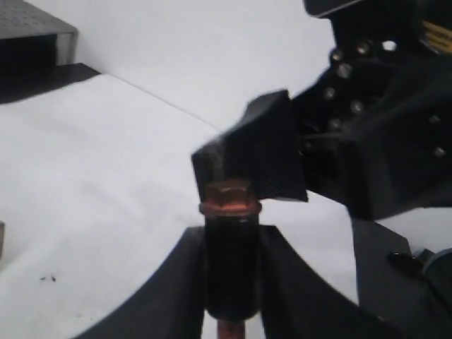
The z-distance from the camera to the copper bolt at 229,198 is 11 centimetres.
